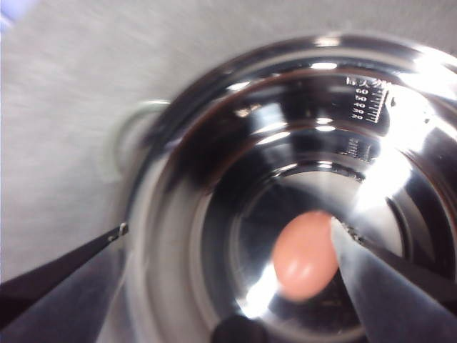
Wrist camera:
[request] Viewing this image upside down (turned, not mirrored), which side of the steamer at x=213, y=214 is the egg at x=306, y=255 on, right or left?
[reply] left
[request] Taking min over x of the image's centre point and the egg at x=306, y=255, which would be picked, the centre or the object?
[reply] the centre
